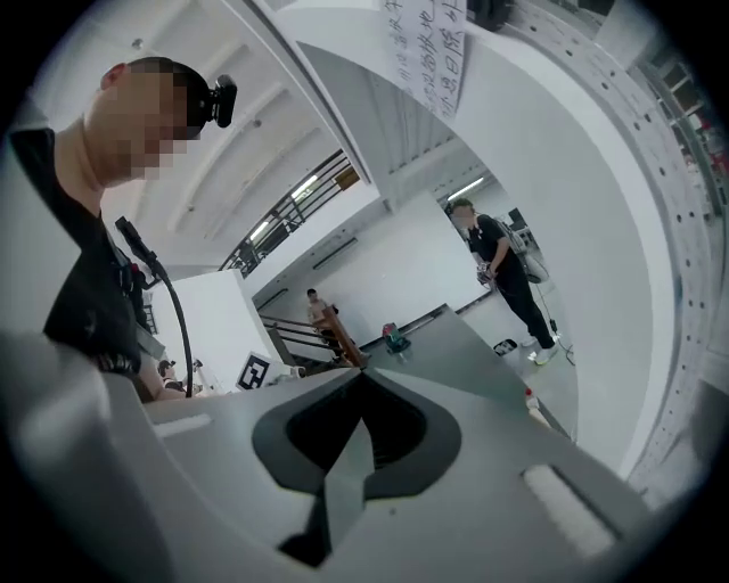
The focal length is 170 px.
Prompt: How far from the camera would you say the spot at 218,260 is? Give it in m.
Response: 4.843 m

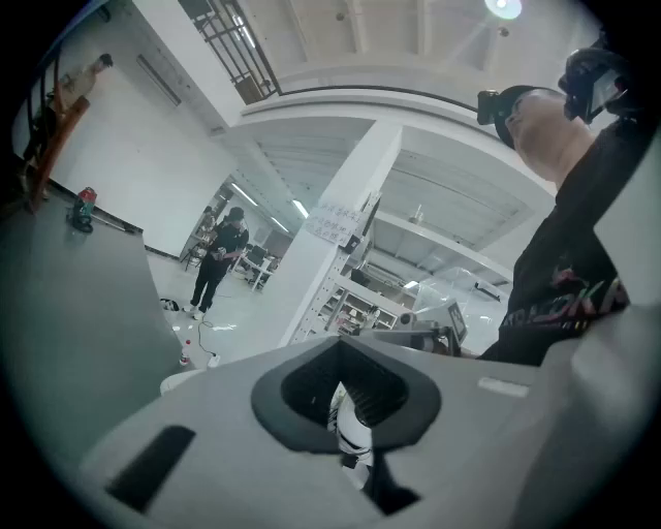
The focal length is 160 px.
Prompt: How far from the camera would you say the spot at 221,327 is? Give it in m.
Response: 2.043 m

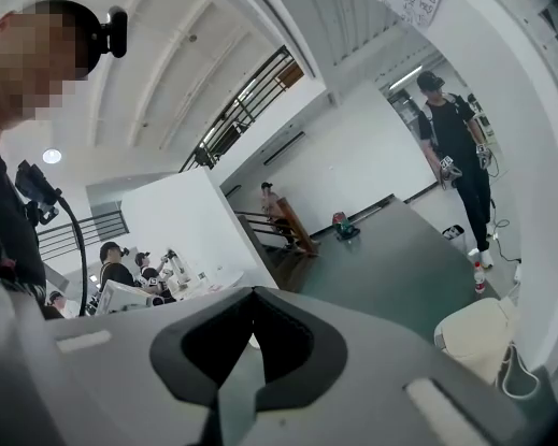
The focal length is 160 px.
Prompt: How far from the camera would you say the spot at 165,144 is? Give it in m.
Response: 4.870 m

